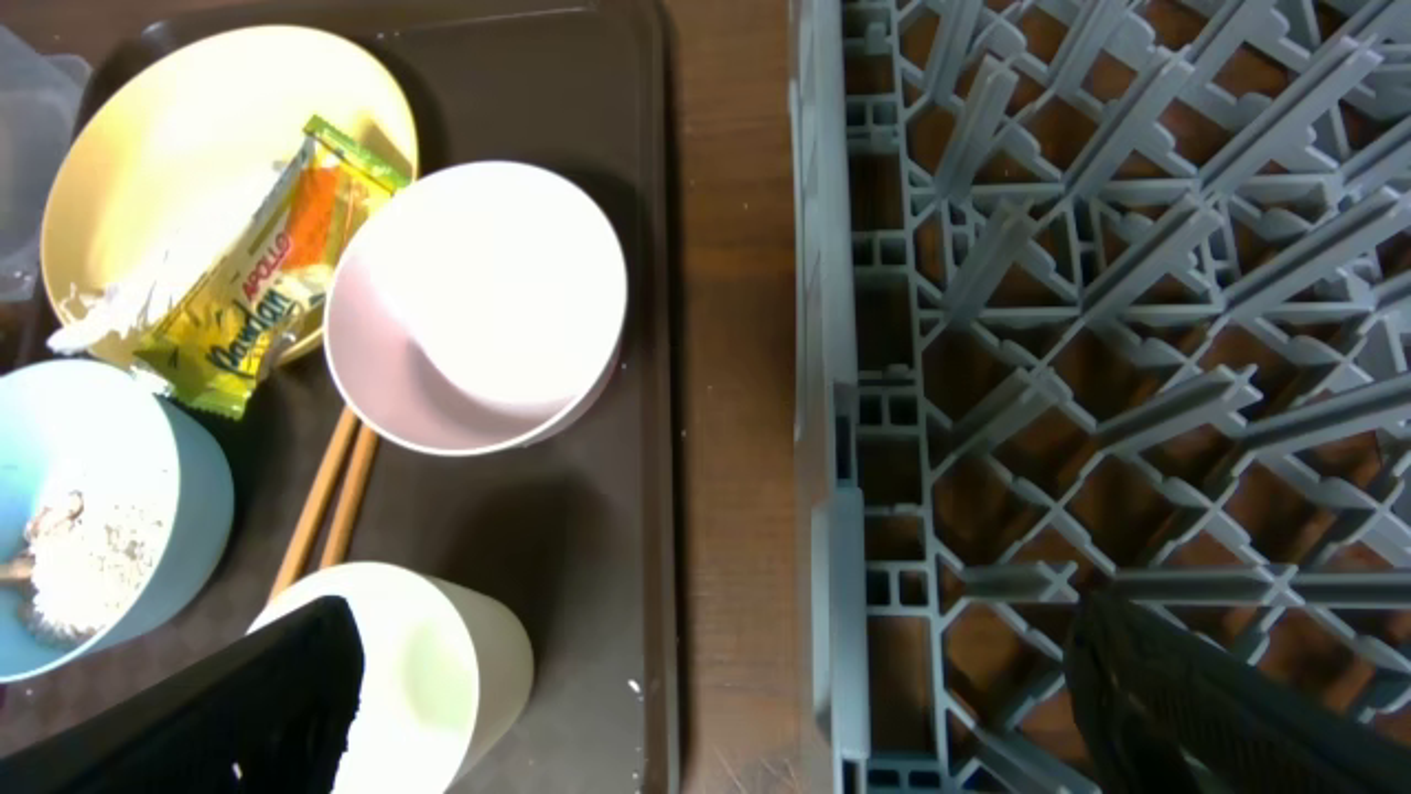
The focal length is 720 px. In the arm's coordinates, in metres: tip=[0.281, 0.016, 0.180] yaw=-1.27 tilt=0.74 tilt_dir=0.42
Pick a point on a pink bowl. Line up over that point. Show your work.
Pink bowl: at (477, 298)
Where the gripper would land: (753, 634)
Offset right in the picture ≈ -0.115 m
Offset up in the picture ≈ 0.137 m
Picture right, in the arm's axes = (cos(yaw), sin(yaw)) = (cos(-1.27), sin(-1.27)) = (0.296, -0.955)
Picture up, in the arm's axes = (-sin(yaw), cos(yaw)) = (0.955, 0.296)
Move = offset right * picture right + offset up * picture up = -0.115 * (0.296, -0.955) + 0.137 * (0.955, 0.296) = (0.097, 0.150) m
Goal = tip + move = (0.281, 0.016) + (0.097, 0.150) = (0.378, 0.166) m
Length of the move = sqrt(0.097^2 + 0.150^2) = 0.179 m
Lined up before the move (within 0.02 m)? 0.179 >= 0.02, so no
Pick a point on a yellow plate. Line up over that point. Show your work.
Yellow plate: at (192, 133)
Where the gripper would land: (753, 634)
Offset right in the picture ≈ -0.276 m
Offset up in the picture ≈ 0.236 m
Picture right, in the arm's axes = (cos(yaw), sin(yaw)) = (cos(-1.27), sin(-1.27)) = (0.296, -0.955)
Picture up, in the arm's axes = (-sin(yaw), cos(yaw)) = (0.955, 0.296)
Move = offset right * picture right + offset up * picture up = -0.276 * (0.296, -0.955) + 0.236 * (0.955, 0.296) = (0.144, 0.333) m
Goal = tip + move = (0.281, 0.016) + (0.144, 0.333) = (0.425, 0.349) m
Length of the move = sqrt(0.144^2 + 0.333^2) = 0.363 m
Lined up before the move (within 0.02 m)? 0.363 >= 0.02, so no
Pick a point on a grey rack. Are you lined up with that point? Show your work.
Grey rack: at (1105, 298)
Where the gripper would land: (753, 634)
Offset right in the picture ≈ 0.133 m
Offset up in the picture ≈ 0.117 m
Picture right, in the arm's axes = (cos(yaw), sin(yaw)) = (cos(-1.27), sin(-1.27)) = (0.296, -0.955)
Picture up, in the arm's axes = (-sin(yaw), cos(yaw)) = (0.955, 0.296)
Move = offset right * picture right + offset up * picture up = 0.133 * (0.296, -0.955) + 0.117 * (0.955, 0.296) = (0.151, -0.092) m
Goal = tip + move = (0.281, 0.016) + (0.151, -0.092) = (0.432, -0.076) m
Length of the move = sqrt(0.151^2 + (-0.092)^2) = 0.177 m
Lined up (within 0.02 m)? 0.177 >= 0.02, so no
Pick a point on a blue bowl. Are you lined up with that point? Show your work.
Blue bowl: at (84, 422)
Where the gripper would land: (753, 634)
Offset right in the picture ≈ -0.276 m
Offset up in the picture ≈ 0.082 m
Picture right, in the arm's axes = (cos(yaw), sin(yaw)) = (cos(-1.27), sin(-1.27)) = (0.296, -0.955)
Picture up, in the arm's axes = (-sin(yaw), cos(yaw)) = (0.955, 0.296)
Move = offset right * picture right + offset up * picture up = -0.276 * (0.296, -0.955) + 0.082 * (0.955, 0.296) = (-0.003, 0.288) m
Goal = tip + move = (0.281, 0.016) + (-0.003, 0.288) = (0.278, 0.304) m
Length of the move = sqrt((-0.003)^2 + 0.288^2) = 0.288 m
Lined up (within 0.02 m)? 0.288 >= 0.02, so no
